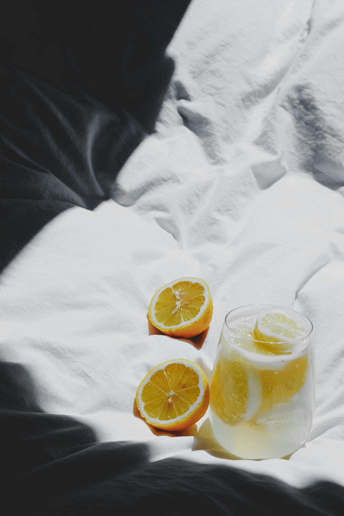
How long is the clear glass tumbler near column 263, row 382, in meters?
0.116 meters

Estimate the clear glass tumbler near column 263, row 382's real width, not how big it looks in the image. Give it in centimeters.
7.8 centimeters

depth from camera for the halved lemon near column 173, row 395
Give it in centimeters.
61.0 centimeters

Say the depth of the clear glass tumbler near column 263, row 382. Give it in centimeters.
53.7 centimeters

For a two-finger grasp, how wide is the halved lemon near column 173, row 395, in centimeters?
5.8 centimeters

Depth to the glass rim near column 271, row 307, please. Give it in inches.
23.3 inches

